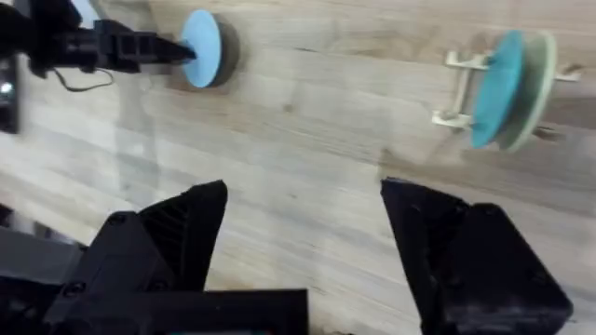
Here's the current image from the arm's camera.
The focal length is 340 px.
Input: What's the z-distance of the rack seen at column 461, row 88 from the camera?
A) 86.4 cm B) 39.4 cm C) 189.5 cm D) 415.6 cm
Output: B)
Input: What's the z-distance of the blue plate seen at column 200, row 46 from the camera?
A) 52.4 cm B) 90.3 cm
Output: A)
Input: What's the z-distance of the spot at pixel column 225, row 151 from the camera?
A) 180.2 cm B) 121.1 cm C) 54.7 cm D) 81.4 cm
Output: C)
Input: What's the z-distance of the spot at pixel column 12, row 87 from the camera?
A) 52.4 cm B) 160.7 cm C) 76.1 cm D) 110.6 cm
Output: C)
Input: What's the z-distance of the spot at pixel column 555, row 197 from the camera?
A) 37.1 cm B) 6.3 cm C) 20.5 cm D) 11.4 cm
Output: A)
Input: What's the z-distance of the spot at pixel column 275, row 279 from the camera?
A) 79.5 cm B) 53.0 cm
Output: B)
